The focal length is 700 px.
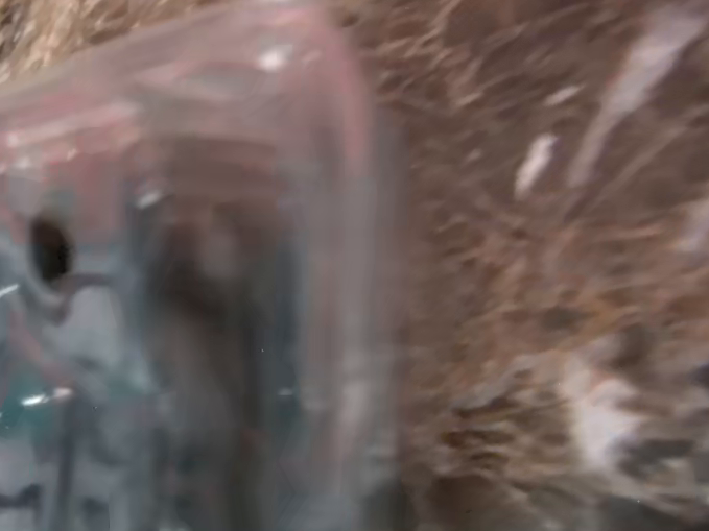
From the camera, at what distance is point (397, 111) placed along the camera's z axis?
12.9 cm

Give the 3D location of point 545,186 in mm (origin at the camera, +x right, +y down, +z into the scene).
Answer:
(26, -10, 118)

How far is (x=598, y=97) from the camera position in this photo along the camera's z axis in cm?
11.5

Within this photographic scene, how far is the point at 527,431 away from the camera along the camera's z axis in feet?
0.388

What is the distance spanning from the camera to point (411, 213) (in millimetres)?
127

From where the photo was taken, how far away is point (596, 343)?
11.4 centimetres

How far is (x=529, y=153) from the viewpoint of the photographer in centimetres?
11.9

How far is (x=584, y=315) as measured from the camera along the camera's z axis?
0.115 meters

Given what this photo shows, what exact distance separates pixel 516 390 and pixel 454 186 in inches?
1.23

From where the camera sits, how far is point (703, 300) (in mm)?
109

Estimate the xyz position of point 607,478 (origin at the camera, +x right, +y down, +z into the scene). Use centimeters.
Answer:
(3.3, 2.8, 11.3)

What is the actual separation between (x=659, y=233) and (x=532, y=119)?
2.3 cm

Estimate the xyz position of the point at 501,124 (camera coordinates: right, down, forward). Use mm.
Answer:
(20, -20, 121)

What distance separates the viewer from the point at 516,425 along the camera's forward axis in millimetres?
119
